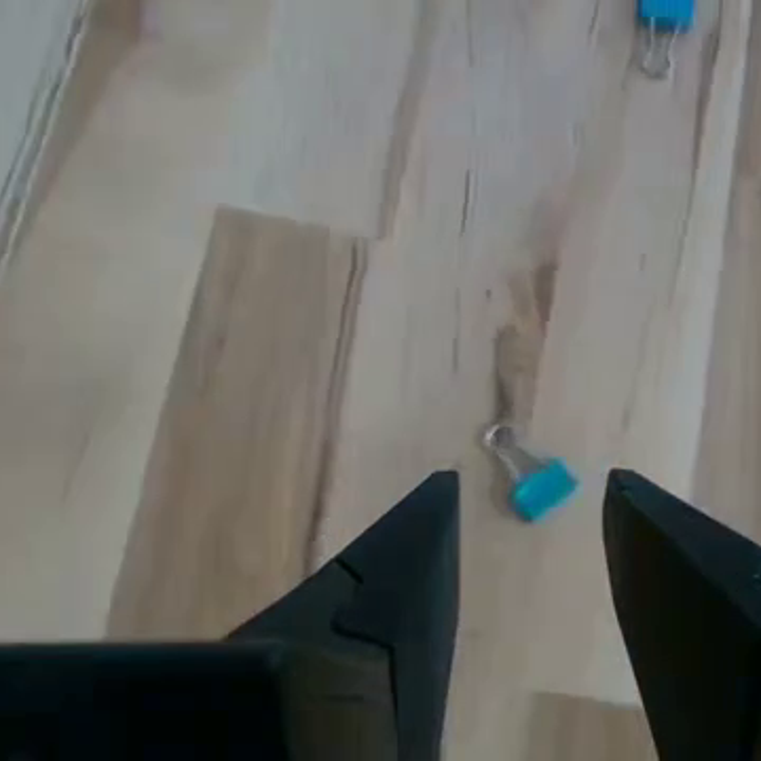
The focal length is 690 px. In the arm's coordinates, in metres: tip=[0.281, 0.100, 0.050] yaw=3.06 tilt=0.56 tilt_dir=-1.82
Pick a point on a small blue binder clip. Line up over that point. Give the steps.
Small blue binder clip: pixel (537, 485)
Where the gripper would land: (494, 505)
Gap right in the picture ~ 0.010 m
Gap up in the picture ~ 0.005 m
Picture right, in the arm's axes = (cos(yaw), sin(yaw)) = (cos(3.06), sin(3.06)) = (-0.997, 0.082)
Picture up, in the arm's axes = (-sin(yaw), cos(yaw)) = (-0.082, -0.997)
Move = gap right * picture right + gap up * picture up = 0.010 * (-0.997, 0.082) + 0.005 * (-0.082, -0.997) = (-0.010, -0.004) m
Target = tip + move = (0.281, 0.100) + (-0.010, -0.004) = (0.271, 0.096) m
Distance to move = sqrt((-0.010)**2 + (-0.004)**2) = 0.011 m
Lined up already (within 0.02 m)? 0.011 < 0.02, so yes
